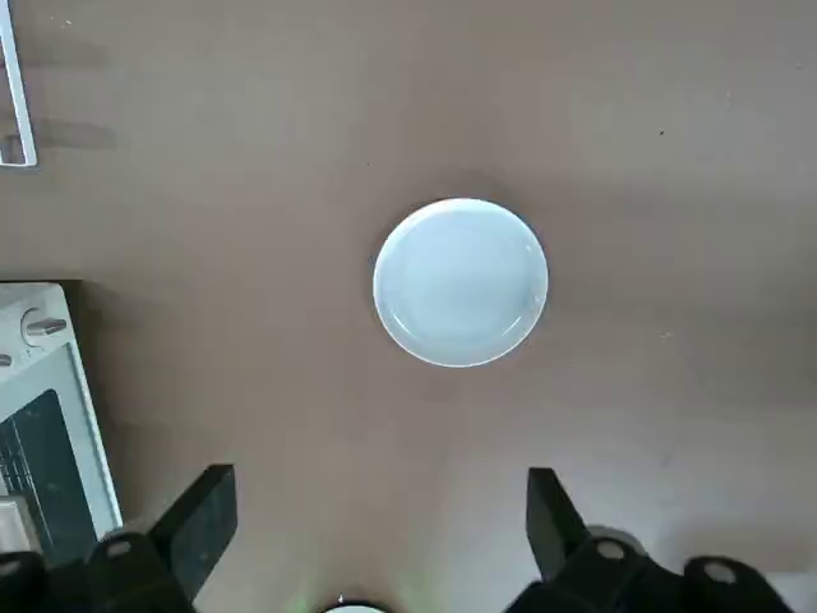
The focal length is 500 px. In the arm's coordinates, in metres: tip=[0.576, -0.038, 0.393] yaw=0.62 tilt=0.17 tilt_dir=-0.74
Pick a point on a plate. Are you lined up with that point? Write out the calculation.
Plate: at (461, 268)
Spot straight below the gripper: (395, 255)
Gap right in the image ≈ 0.070 m
Gap up in the image ≈ -0.017 m
Image right, in the arm's axes = (cos(yaw), sin(yaw)) = (cos(0.62), sin(0.62)) = (0.814, 0.581)
Image up, in the arm's axes = (-sin(yaw), cos(yaw)) = (-0.581, 0.814)
Move = gap right × image right + gap up × image up = 0.070 × (0.814, 0.581) + (-0.017) × (-0.581, 0.814) = (0.067, 0.027) m
Goal = tip + move = (0.576, -0.038) + (0.067, 0.027) = (0.643, -0.011) m
Distance to move = √(0.067² + 0.027²) = 0.072 m
Lined up (within 0.02 m)? 0.072 ≥ 0.02, so no
